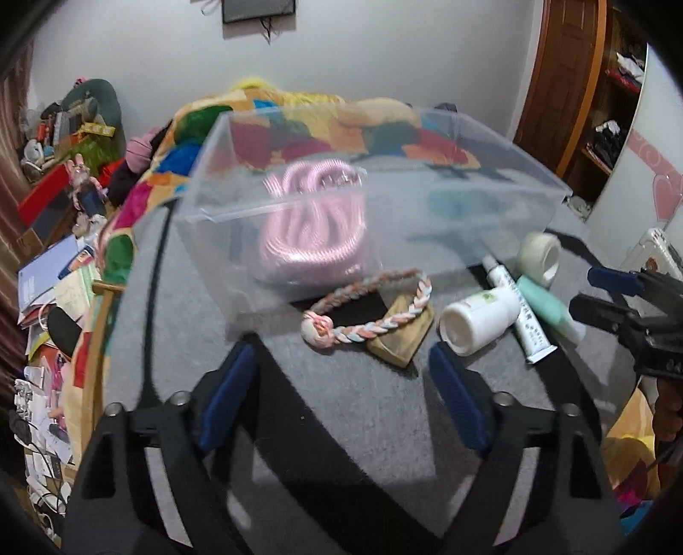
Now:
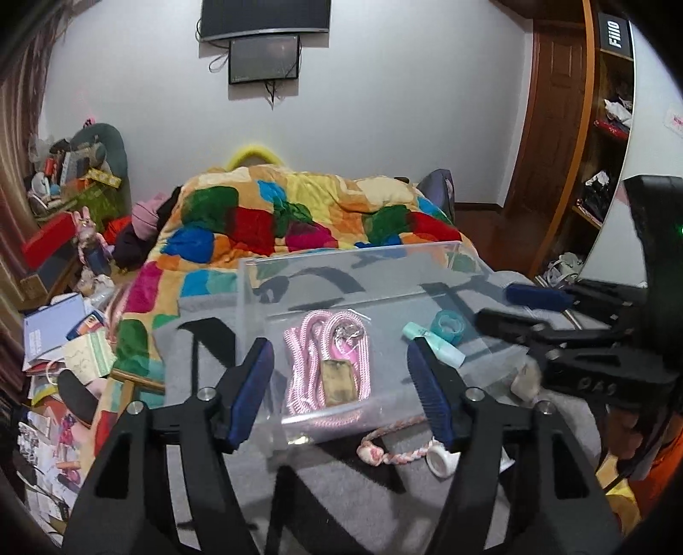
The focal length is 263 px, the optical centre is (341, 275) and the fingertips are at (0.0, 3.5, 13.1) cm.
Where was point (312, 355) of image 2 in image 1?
[295, 204]
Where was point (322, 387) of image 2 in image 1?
[303, 230]
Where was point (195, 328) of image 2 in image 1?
[171, 205]
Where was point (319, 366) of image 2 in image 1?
[301, 211]
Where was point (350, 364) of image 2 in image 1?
[340, 206]
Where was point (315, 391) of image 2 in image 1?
[294, 235]
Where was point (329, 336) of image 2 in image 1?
[316, 183]
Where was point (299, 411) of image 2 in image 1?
[274, 254]
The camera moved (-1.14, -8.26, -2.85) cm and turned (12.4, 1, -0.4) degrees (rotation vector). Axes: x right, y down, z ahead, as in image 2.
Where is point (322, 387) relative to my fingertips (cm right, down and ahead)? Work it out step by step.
Match in image 1: (303, 230)
Lens distortion: too large to triangulate
Depth ≈ 19.2 cm
Right of the camera ≈ -1.5 cm
Down from the camera ≈ 8.8 cm
From the fingertips = (right, down, depth) − fingertips = (-1.5, 8.8, 19.2) − (0.0, 3.5, 13.1) = (-1.5, 5.3, 6.1) cm
Is that point where the fingertips would close? no
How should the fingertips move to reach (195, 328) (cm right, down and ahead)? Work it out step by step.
Match in image 1: (171, 205)
Lens distortion: too large to triangulate
Depth ≈ 25.4 cm
Right of the camera ≈ -16.1 cm
Down from the camera ≈ 5.9 cm
From the fingertips = (right, down, depth) − fingertips = (-16.1, 5.9, 25.4) − (0.0, 3.5, 13.1) = (-16.1, 2.4, 12.3) cm
Is that point where the fingertips would close? no
